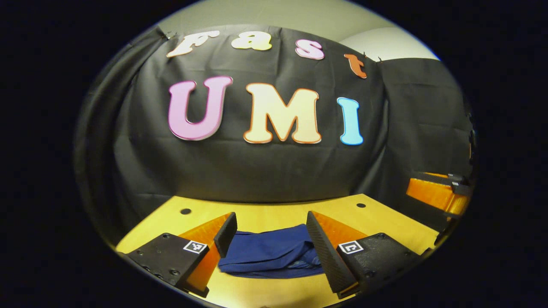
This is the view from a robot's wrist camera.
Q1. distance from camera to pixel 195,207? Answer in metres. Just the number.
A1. 0.512

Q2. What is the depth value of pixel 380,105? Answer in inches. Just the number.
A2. 24.9

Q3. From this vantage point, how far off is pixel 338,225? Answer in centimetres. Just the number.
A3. 9.6

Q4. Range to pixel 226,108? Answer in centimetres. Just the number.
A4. 48.1

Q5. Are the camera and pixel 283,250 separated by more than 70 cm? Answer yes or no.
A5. no

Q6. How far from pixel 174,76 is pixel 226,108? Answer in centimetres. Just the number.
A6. 36.1

